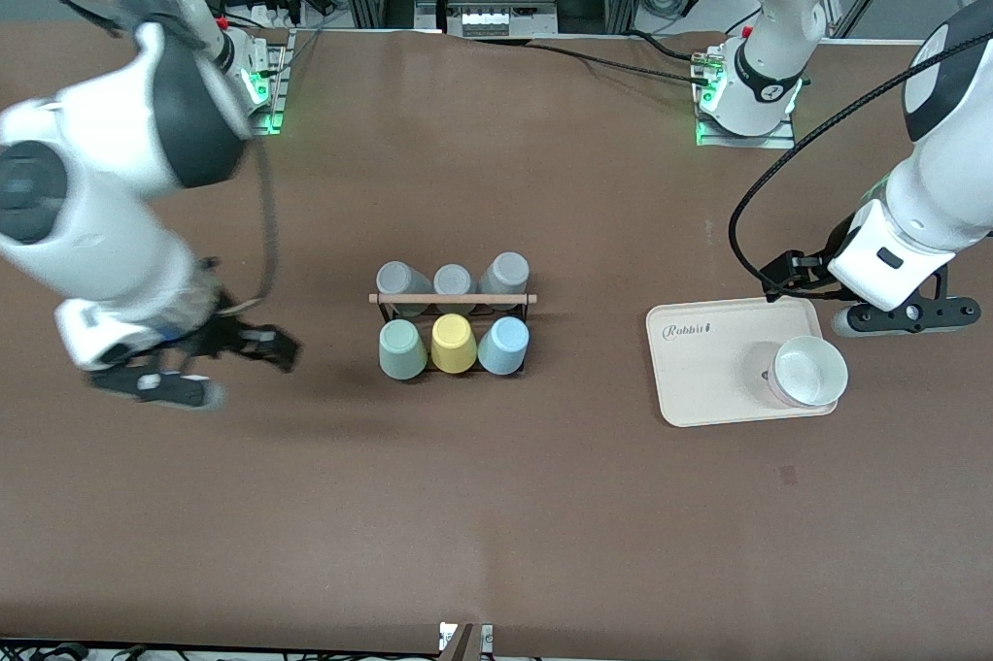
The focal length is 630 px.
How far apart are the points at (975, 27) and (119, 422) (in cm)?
120.5
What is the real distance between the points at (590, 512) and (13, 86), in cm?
142.3
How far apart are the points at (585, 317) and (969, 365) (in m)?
0.67
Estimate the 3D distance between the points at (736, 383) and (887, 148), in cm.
60.6
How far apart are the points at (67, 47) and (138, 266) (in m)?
1.20
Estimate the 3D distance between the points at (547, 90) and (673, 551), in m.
0.91
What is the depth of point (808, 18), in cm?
99.5
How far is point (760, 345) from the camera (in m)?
1.12
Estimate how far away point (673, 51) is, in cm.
129.4
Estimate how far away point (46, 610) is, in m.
0.98
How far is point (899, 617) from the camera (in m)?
0.98
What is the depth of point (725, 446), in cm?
106.3
